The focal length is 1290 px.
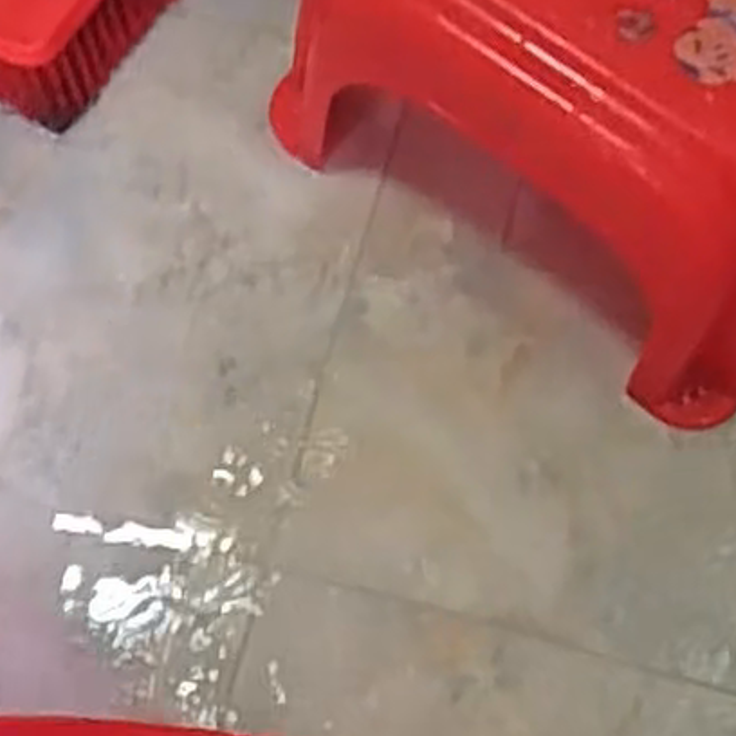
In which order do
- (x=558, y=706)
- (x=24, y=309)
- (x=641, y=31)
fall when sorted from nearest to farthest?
(x=641, y=31)
(x=558, y=706)
(x=24, y=309)

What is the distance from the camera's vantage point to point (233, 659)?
655 millimetres

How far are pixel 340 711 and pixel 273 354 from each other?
0.630 ft

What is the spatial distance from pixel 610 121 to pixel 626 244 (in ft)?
0.24

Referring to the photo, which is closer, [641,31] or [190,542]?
[641,31]

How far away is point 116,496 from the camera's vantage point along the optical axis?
0.66 m

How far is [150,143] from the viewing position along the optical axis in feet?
2.44

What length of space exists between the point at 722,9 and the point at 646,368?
0.20 m

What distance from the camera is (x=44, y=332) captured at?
714 mm

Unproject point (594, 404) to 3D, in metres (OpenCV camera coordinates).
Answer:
(0.123, 0.020, 0.699)

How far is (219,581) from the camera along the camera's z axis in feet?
2.18

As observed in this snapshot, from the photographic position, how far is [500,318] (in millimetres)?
715

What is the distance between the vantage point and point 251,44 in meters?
0.78

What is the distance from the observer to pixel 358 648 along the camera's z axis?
0.66 m

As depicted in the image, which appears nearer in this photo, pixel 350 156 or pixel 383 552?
pixel 383 552

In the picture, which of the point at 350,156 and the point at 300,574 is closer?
the point at 300,574

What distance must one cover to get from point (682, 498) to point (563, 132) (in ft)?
0.74

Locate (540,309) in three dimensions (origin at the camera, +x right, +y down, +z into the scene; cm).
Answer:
(9.7, -3.3, 72.1)

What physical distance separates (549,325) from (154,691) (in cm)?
28.7

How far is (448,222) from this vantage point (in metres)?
0.73

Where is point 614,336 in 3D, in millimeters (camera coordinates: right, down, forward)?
(137, -18, 713)

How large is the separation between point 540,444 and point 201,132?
263 mm

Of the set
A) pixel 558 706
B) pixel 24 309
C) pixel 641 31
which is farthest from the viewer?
pixel 24 309
